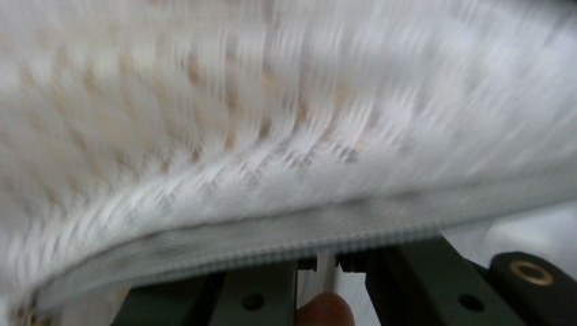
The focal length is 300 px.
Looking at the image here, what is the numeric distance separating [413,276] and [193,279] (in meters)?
0.04

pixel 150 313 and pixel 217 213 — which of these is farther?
pixel 217 213

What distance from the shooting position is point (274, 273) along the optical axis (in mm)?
62

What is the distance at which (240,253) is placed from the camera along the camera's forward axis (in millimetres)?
65

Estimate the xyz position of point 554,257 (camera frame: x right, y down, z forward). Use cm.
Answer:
(14.8, 5.2, 16.3)

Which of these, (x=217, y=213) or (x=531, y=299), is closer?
(x=531, y=299)

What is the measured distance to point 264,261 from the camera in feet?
0.21

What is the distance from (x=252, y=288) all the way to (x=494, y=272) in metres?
0.05

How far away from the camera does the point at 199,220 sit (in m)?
0.07

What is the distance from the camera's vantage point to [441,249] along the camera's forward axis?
2.63 inches

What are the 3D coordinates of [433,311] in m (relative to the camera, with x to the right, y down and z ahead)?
(0.026, 0.026, 0.052)

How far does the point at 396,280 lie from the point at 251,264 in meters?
0.03

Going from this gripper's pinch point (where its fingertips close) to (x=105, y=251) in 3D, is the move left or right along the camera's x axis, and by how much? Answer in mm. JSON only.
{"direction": "left", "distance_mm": 55}

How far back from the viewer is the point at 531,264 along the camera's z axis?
62 millimetres

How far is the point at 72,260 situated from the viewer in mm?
72

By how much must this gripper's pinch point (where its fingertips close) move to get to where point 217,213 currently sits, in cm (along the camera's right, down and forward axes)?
(-2.8, 1.1, -3.6)

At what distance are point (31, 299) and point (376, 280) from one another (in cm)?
8.4

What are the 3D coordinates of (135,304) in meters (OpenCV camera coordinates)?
(-0.029, 0.027, 0.055)

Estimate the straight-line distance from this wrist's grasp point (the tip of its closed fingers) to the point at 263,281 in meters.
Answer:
0.06

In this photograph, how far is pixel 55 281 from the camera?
71 millimetres

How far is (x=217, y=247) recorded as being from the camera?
0.219 ft

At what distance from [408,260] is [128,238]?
2.61 inches
